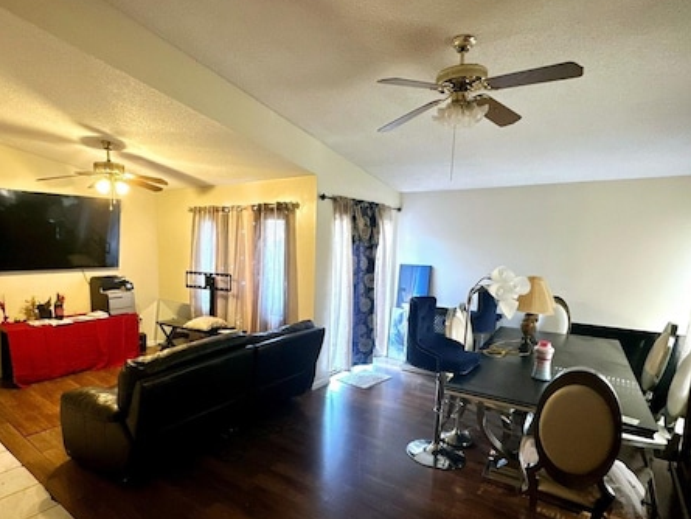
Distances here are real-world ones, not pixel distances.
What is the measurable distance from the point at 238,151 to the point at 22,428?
9.86 ft

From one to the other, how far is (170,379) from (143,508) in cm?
77

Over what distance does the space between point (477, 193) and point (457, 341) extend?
2460 mm

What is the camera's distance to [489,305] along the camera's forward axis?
4336mm

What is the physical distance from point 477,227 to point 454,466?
325cm

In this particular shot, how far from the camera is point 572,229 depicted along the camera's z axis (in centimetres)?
483

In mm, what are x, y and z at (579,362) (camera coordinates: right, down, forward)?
(1718, 801, 3081)

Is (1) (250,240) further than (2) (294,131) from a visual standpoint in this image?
Yes

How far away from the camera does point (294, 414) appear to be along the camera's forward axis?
347 cm

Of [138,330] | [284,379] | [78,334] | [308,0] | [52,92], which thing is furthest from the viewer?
[138,330]

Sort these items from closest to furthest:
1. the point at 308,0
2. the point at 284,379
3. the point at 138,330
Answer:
the point at 308,0
the point at 284,379
the point at 138,330

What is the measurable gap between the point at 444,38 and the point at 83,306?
5.01 metres

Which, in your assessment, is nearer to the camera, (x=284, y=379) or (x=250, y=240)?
(x=284, y=379)

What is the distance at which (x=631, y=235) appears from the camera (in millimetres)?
4590

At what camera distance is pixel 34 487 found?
6.80ft

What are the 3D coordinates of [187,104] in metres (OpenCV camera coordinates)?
(-1.10, -1.04, 2.62)

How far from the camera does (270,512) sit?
2.12 m

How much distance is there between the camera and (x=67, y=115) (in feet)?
9.83

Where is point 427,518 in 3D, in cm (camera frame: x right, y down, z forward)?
(47, 155, 222)

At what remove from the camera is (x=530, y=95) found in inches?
113

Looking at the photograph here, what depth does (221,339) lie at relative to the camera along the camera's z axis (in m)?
2.76

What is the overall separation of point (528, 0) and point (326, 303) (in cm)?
310

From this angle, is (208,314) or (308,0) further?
(208,314)
